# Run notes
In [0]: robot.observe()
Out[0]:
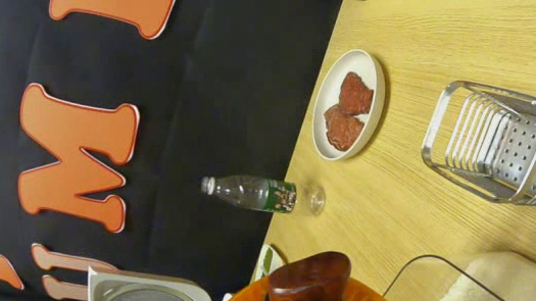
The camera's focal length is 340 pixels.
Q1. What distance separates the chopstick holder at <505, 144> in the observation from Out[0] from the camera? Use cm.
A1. About 24.4 cm

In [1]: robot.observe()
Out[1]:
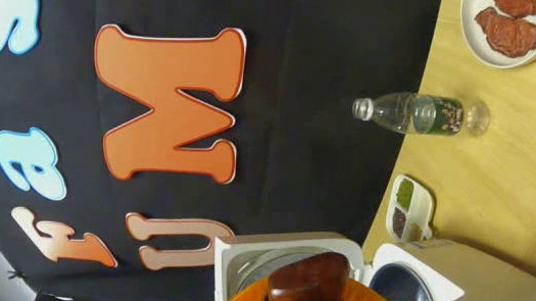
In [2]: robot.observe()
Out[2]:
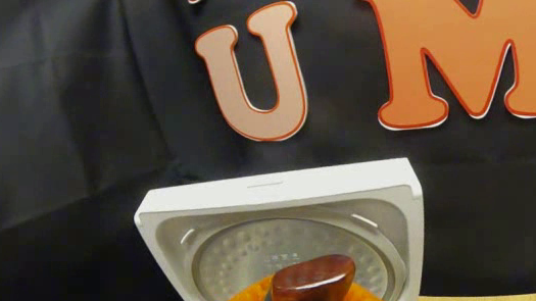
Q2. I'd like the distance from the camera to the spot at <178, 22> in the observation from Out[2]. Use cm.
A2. About 79.0 cm

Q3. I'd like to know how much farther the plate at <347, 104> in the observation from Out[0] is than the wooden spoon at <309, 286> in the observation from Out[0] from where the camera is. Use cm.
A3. About 46.0 cm

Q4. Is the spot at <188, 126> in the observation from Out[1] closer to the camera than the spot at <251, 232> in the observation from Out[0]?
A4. Yes

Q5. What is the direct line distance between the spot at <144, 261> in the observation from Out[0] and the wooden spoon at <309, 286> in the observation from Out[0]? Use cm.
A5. About 87.5 cm

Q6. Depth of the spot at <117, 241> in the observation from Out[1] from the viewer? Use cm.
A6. About 85.5 cm

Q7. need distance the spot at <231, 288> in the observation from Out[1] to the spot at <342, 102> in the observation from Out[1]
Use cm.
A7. About 46.5 cm

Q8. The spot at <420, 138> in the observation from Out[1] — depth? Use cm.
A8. About 66.4 cm

